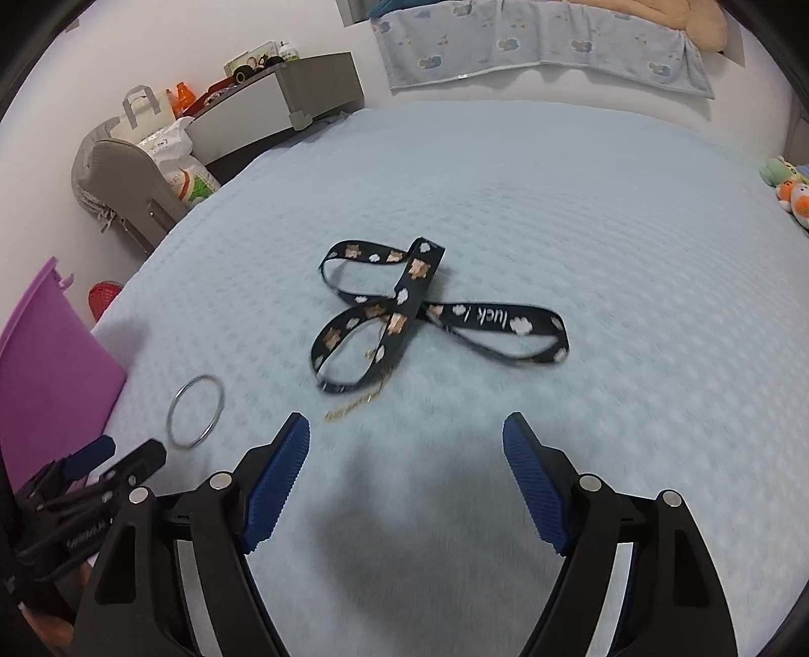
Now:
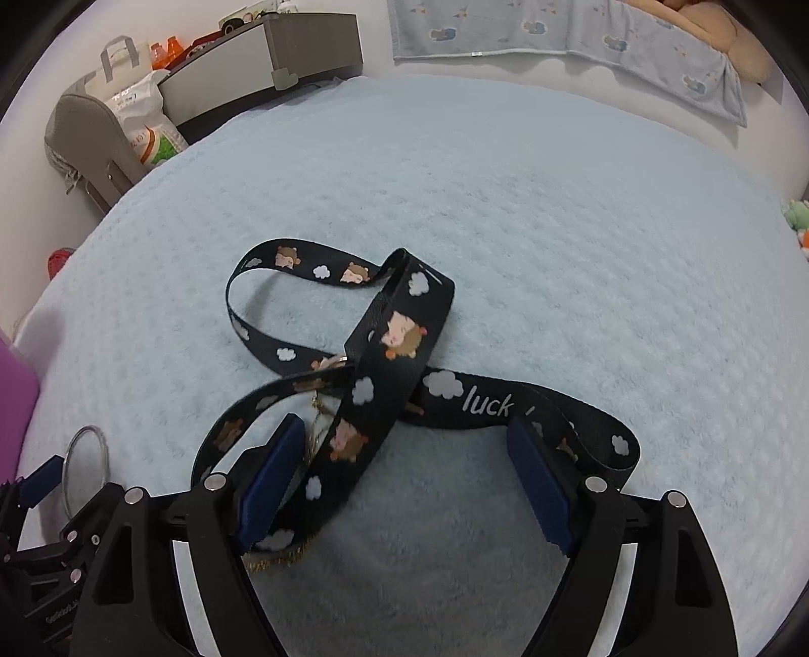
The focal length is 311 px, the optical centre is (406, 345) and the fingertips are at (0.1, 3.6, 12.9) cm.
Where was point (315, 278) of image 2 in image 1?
[370, 262]
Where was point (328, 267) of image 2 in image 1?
[378, 254]
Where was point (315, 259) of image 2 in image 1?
[370, 251]
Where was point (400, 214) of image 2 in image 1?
[417, 222]
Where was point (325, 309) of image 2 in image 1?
[379, 276]
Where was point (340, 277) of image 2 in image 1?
[385, 259]
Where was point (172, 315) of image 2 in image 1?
[268, 295]
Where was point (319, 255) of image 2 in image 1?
[372, 249]
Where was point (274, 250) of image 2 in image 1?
[344, 247]
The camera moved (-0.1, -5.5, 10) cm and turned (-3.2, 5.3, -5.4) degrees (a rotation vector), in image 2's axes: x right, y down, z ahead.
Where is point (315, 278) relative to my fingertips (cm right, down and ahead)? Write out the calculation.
In image 1: (370, 262)
Lens distortion: small
With the camera's turn undone = (370, 262) rotated by (3.2, -5.3, 5.4) degrees = (349, 237)
Parallax in y = 237 - 278 = -41 px
Pixels from centre = 237 - 345 = -108 px
Depth = (focal length * move down - pixels from centre * move ahead) / parallax = (311 * (-5.5) - (-108) * 10) / (-41) = (-1710.5 - (-1080)) / (-41) = -630.5 / (-41) = 15.4 cm
Right of the camera: about -4.8 cm
Down from the camera: about -3.5 cm
From the fingertips = (right, down, depth) - fingertips = (-4.8, -3.5, 15.4) - (0.1, 3.6, 12.9) = (-4.9, -7.1, 2.5) cm
Would closing now pinch that exact spot? no
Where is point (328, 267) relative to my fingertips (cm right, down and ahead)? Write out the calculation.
In image 1: (378, 254)
Lens distortion: small
With the camera's turn undone = (378, 254) rotated by (3.2, -5.3, 5.4) degrees = (358, 230)
Parallax in y = 230 - 267 = -37 px
Pixels from centre = 230 - 345 = -115 px
Depth = (focal length * move down - pixels from centre * move ahead) / parallax = (311 * (-5.5) - (-115) * 10) / (-37) = (-1710.5 - (-1150)) / (-37) = -560.5 / (-37) = 15.1 cm
Right of the camera: about -4.0 cm
Down from the camera: about -4.0 cm
From the fingertips = (right, down, depth) - fingertips = (-4.0, -4.0, 15.1) - (0.1, 3.6, 12.9) = (-4.1, -7.6, 2.2) cm
Would closing now pinch that exact spot? no
